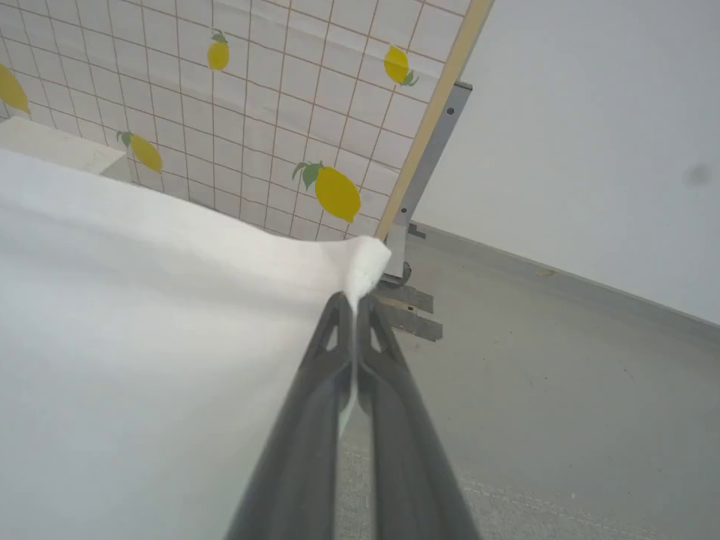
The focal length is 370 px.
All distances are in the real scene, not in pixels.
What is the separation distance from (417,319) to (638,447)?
45.5cm

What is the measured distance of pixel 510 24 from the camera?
0.553m

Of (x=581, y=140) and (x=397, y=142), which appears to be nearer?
(x=397, y=142)

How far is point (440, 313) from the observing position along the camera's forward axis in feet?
2.602

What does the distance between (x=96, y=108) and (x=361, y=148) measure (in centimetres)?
42.2

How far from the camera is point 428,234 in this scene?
0.847m

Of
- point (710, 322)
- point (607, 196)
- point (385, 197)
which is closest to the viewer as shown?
point (385, 197)

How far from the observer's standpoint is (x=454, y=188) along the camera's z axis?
0.752 meters

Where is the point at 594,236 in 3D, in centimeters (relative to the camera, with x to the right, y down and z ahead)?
(48.1, -6.8, 78.3)

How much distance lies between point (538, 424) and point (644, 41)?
2.064ft

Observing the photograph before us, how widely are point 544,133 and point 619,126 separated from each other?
0.117 meters

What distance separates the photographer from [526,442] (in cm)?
64.2

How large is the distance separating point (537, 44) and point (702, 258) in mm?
581

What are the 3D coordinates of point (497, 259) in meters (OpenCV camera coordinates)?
(0.316, -0.024, 0.873)

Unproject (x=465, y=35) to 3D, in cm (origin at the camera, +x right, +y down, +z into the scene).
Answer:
(12.2, -27.0, 42.9)

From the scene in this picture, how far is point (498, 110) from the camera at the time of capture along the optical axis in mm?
640

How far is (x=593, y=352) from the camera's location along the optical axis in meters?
0.824

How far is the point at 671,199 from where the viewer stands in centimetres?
70.7

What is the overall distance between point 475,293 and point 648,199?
366 millimetres

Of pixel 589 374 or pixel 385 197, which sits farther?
pixel 589 374

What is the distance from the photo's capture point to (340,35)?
1.450 ft

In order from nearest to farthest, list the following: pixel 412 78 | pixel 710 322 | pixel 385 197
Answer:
pixel 412 78, pixel 385 197, pixel 710 322

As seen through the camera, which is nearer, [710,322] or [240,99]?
[240,99]
